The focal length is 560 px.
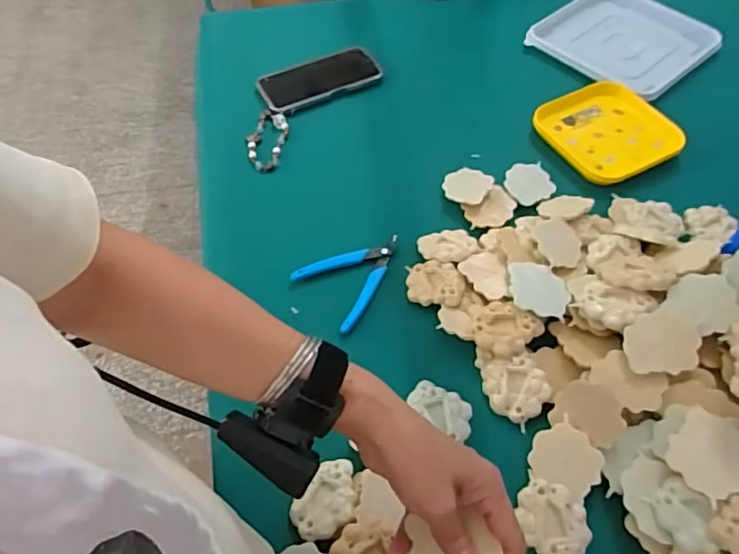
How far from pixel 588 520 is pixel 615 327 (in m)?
0.170

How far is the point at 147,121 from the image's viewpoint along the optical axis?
1.835 metres

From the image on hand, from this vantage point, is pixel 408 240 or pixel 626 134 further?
pixel 626 134

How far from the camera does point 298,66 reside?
800 mm

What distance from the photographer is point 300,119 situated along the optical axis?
0.751 meters

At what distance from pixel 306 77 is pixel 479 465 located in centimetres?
61.0

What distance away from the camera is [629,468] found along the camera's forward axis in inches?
18.62

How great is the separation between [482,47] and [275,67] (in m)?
0.299

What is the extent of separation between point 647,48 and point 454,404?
63.2 cm

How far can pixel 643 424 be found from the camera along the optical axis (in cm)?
49.9

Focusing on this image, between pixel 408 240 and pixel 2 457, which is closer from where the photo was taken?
pixel 2 457

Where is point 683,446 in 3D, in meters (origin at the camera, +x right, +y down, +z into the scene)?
(0.252, 0.136, 0.462)

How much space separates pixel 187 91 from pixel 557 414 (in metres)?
1.754

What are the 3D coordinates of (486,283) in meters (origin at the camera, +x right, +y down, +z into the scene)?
(0.117, 0.007, 0.572)

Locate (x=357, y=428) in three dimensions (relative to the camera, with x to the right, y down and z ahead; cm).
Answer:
(-0.8, 9.3, 34.7)

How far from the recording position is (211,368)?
0.345m

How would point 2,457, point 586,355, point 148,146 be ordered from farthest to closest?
point 148,146
point 586,355
point 2,457

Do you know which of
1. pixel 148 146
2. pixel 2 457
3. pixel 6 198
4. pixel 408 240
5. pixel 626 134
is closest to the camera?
pixel 2 457

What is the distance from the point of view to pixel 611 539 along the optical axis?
1.516 ft

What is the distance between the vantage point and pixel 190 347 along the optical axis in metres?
0.341

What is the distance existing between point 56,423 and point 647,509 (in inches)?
17.55

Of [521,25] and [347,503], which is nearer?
[347,503]

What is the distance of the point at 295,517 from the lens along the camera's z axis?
1.517 feet
